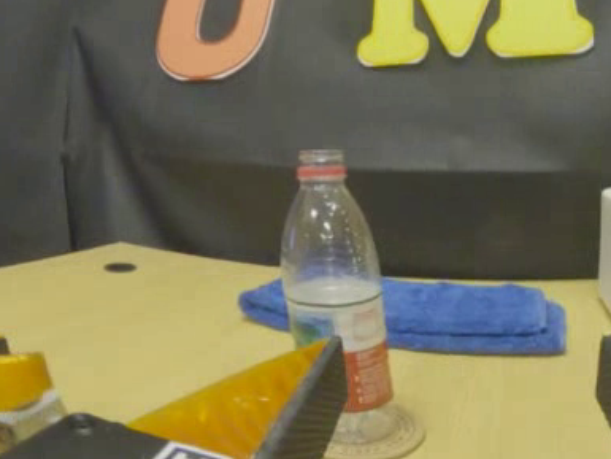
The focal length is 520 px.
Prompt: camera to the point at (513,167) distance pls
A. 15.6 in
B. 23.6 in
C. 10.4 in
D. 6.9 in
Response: B.

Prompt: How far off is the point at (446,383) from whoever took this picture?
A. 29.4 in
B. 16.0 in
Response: B.

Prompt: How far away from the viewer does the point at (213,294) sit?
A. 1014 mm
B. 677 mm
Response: B.

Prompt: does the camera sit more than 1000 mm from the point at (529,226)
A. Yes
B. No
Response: B.

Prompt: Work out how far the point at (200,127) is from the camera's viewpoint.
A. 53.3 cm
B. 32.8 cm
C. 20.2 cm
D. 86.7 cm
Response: D.

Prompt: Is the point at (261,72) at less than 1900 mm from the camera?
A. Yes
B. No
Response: A.

